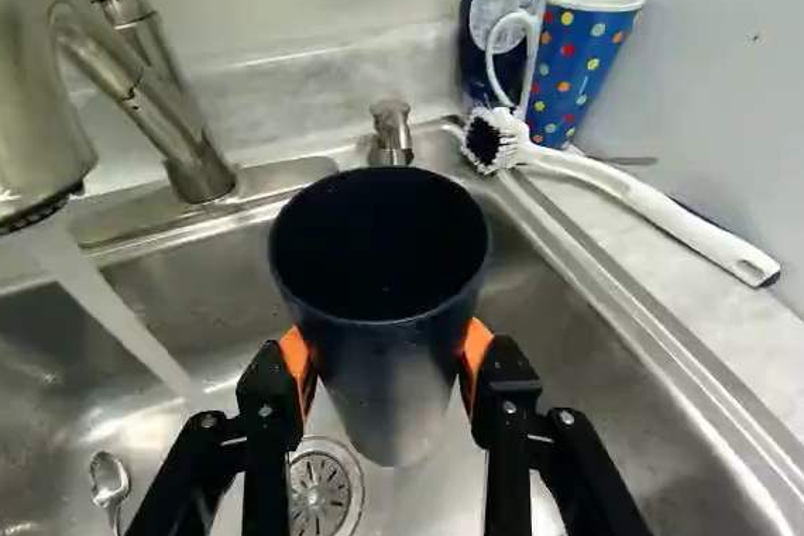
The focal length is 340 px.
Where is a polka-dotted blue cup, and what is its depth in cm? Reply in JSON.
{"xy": [583, 23], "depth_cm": 27.8}
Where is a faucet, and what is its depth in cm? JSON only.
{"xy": [6, 150], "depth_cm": 8.5}
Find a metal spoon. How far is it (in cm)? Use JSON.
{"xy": [109, 476], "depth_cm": 35.1}
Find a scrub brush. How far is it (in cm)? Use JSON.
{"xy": [498, 144], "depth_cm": 32.7}
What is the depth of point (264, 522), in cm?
8.8
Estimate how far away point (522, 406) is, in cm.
12.7
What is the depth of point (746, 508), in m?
0.182
